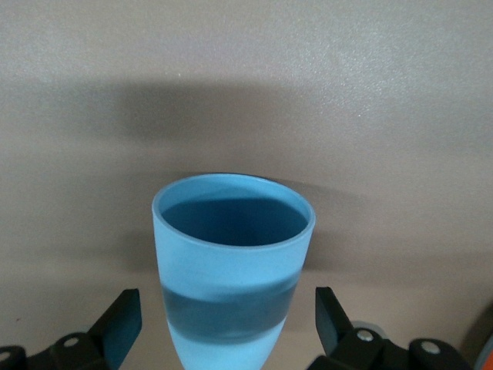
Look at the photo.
Operator: Robot, how far up or down in your own frame do you need to shift to line up with the cup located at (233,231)?
A) 1.1 inches up
B) 1.1 inches down
Robot: A) 1.1 inches up
Operator: gripper pushed 2 inches where it points... still short of the cup?
A) Yes
B) No
Robot: B) No
